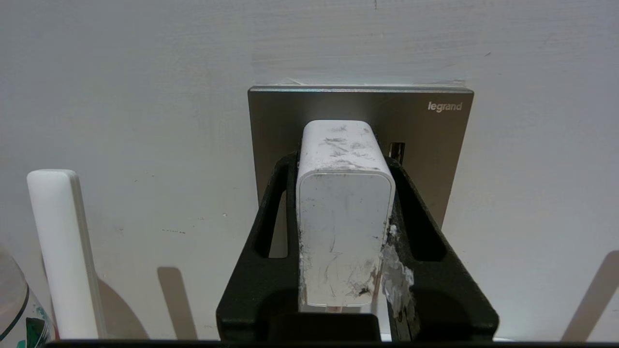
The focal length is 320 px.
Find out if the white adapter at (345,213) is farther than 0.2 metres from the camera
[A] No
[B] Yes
[A]

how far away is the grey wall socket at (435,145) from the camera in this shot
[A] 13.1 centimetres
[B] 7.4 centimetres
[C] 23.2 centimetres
[A]

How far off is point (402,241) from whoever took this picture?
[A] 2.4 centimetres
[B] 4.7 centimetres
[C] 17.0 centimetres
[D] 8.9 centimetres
[D]

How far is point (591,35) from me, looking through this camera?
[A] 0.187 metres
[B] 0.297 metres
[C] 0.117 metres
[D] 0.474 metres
[C]

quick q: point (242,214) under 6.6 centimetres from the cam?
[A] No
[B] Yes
[A]

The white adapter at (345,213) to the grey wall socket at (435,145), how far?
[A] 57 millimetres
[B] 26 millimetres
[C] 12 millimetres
[A]

